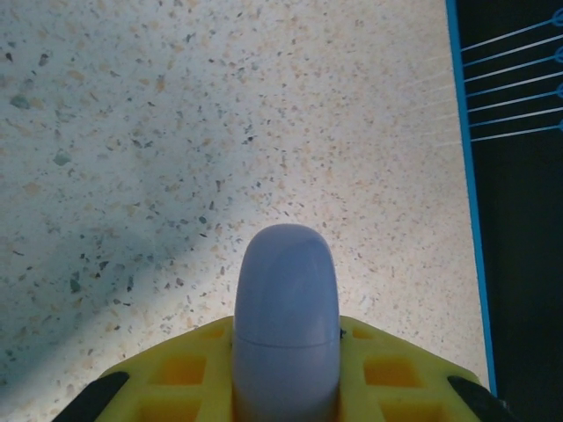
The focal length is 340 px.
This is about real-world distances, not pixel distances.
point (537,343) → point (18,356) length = 53.7 cm.
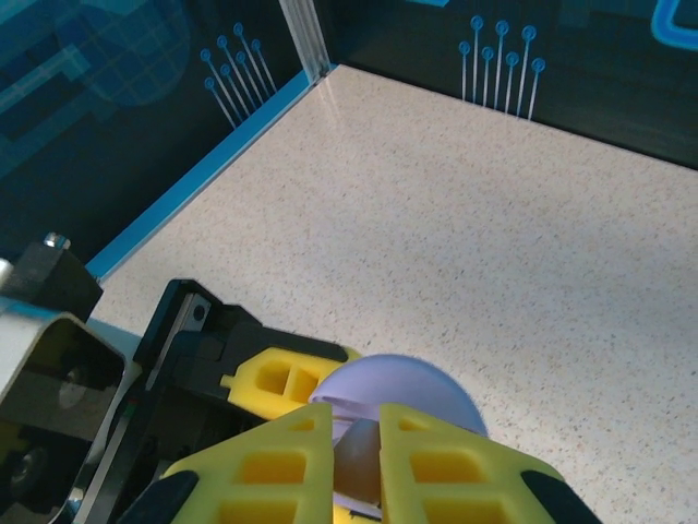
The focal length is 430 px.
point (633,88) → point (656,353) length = 30.8 cm.
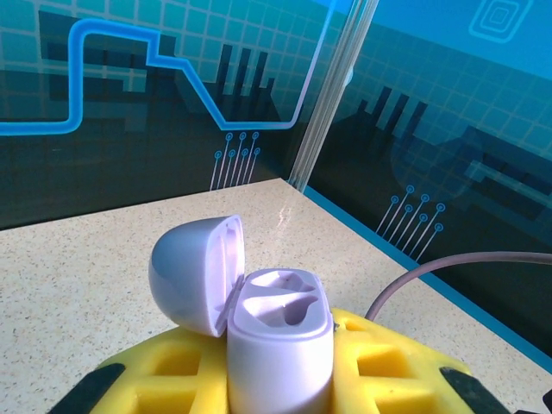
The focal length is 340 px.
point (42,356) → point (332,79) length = 73.5 cm.
